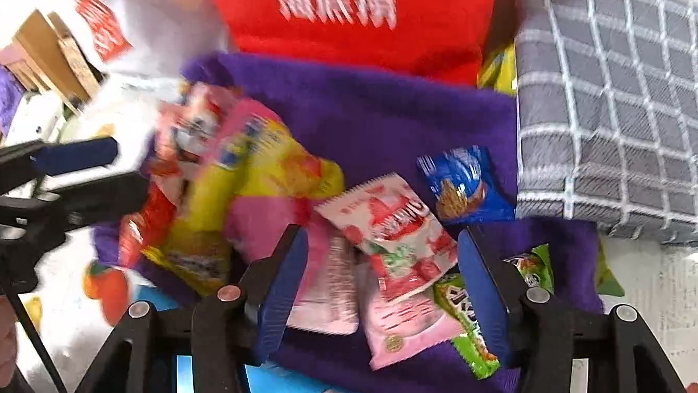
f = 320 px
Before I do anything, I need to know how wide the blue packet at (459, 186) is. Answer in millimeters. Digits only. 43
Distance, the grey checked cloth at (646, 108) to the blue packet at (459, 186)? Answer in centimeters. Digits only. 16.3
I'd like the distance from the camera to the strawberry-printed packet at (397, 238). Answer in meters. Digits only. 0.173
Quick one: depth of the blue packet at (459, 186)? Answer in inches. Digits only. 8.1
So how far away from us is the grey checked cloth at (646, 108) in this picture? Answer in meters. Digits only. 0.182
